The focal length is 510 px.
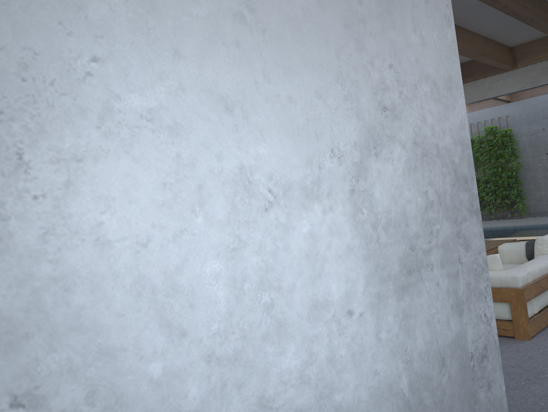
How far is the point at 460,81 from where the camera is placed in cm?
181

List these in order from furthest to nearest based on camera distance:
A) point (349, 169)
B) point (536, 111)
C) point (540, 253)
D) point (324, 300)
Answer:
point (536, 111) → point (540, 253) → point (349, 169) → point (324, 300)

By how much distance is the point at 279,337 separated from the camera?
45.0 inches

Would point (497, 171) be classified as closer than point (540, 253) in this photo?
No

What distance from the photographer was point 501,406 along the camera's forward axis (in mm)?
1798

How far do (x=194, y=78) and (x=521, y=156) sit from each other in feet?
45.3

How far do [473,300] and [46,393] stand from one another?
1.39 m

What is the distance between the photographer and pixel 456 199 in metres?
1.72

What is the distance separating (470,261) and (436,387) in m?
0.46

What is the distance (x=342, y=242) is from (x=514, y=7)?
6.35 m

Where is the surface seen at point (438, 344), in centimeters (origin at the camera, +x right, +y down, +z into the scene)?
(51, 43, 157)

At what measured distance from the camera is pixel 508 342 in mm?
4059

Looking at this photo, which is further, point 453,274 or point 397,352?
point 453,274

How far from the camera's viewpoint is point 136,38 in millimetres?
974

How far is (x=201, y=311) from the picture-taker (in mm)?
1015

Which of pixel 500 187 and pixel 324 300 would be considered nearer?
pixel 324 300

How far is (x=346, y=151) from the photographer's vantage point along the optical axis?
136cm

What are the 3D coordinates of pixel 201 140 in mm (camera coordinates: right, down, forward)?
(-149, -134, 1051)

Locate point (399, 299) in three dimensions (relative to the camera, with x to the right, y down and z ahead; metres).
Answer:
(0.36, 0.27, 1.45)

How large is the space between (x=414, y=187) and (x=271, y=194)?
0.59 meters

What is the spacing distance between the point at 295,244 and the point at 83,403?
22.2 inches

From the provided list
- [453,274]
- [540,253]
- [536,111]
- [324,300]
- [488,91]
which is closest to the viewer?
[324,300]

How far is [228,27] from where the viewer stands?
113cm
